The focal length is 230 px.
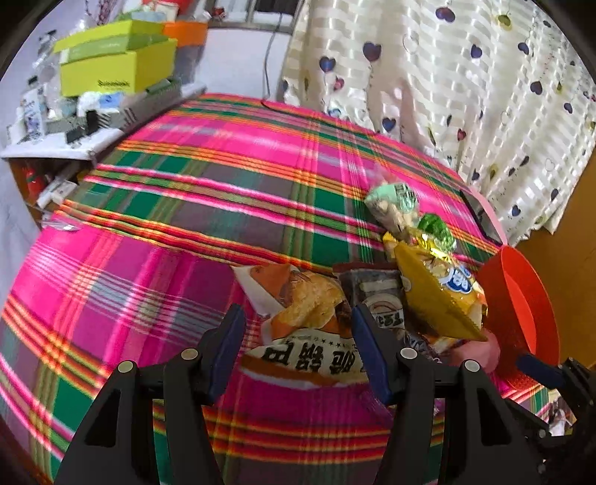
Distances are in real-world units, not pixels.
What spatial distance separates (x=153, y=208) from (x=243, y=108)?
335 mm

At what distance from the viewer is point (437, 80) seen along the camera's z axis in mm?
417

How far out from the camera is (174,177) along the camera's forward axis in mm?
223

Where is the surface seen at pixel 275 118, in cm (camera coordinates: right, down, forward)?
(-4.2, -26.4, 40.2)

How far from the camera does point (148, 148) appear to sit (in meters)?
0.25

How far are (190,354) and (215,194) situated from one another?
183 millimetres

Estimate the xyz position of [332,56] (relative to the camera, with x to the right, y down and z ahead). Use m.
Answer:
(0.089, -0.473, 0.405)

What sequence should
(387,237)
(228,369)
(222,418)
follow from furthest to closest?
1. (387,237)
2. (222,418)
3. (228,369)

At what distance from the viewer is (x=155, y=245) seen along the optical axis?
0.549ft

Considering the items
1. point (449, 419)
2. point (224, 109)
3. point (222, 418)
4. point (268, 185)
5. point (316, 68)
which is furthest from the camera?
point (316, 68)

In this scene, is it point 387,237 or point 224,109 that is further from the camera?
point 224,109

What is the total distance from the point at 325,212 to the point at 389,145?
0.36 metres

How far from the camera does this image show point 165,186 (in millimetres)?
212

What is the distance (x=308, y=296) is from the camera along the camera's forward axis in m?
0.11

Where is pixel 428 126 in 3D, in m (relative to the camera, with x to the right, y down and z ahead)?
(0.380, -0.357, 0.508)

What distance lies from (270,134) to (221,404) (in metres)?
0.37

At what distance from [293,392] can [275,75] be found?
718 mm

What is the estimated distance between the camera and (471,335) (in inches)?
5.09

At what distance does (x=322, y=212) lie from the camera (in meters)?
0.24

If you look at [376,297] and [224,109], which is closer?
[376,297]

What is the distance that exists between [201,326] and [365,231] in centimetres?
18.8

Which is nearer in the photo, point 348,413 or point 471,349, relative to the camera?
point 348,413

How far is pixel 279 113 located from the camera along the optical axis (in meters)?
0.42
